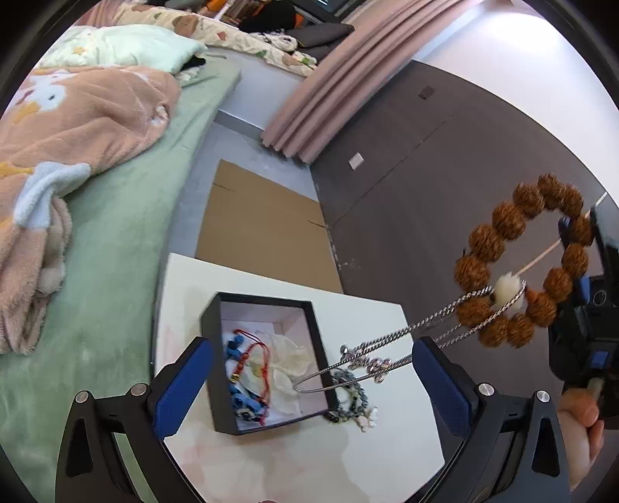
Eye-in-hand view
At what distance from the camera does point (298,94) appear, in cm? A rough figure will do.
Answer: ~114 centimetres.
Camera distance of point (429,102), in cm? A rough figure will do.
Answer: ~90 centimetres.
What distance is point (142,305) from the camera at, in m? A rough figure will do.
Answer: ~0.19 metres.
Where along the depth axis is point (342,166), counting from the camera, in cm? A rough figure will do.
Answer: ~138 centimetres.
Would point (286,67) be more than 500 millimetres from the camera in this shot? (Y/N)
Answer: Y.
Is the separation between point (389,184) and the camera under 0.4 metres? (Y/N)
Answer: N.
